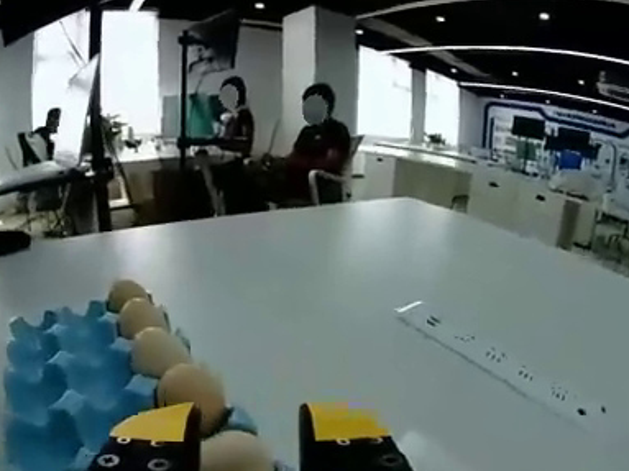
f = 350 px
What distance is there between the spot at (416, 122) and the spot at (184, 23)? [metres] 4.39
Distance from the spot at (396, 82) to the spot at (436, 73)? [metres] 1.07
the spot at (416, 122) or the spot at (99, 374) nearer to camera spot at (99, 374)
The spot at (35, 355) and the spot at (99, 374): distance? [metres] 0.07
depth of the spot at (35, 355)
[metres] 0.19
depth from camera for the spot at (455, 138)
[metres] 6.78
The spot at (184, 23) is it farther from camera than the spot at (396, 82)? no
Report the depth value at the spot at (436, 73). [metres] 6.21
